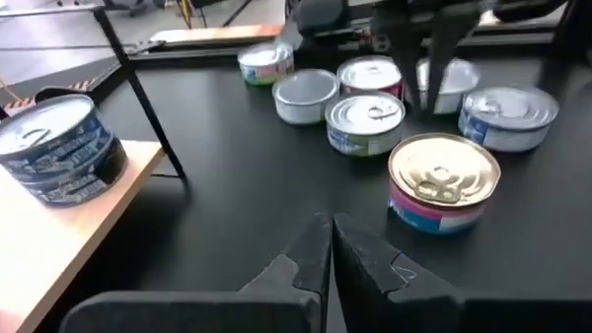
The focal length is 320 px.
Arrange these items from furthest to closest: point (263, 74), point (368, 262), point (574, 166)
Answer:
point (263, 74), point (574, 166), point (368, 262)

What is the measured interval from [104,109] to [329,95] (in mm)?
359

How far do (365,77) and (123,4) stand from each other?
4360 millimetres

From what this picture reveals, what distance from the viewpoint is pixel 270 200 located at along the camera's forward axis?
0.317 meters

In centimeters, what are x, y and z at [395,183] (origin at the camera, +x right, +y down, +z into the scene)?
(8.1, 1.4, 26.0)

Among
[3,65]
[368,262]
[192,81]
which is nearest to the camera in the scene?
[368,262]

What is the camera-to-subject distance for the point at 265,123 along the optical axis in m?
0.414

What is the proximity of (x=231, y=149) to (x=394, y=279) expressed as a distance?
34.1cm

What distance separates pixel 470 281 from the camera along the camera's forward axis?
231 millimetres

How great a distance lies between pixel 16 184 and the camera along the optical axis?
12.46 inches

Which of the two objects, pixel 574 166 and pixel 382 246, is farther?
pixel 574 166

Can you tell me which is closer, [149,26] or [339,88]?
[339,88]

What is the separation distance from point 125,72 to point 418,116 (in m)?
0.247

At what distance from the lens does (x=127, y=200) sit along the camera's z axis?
288 mm

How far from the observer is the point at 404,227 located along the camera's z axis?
27.3 centimetres

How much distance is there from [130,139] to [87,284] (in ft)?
0.698

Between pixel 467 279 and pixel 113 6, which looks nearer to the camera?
pixel 467 279

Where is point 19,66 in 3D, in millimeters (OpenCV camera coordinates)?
(-2630, -952, 3069)

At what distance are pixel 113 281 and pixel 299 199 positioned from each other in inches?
7.00

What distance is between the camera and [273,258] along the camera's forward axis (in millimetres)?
270

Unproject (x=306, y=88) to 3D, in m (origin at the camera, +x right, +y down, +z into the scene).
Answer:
(0.013, -0.101, 0.411)

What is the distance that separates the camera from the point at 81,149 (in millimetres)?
260

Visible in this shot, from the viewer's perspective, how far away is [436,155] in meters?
0.272
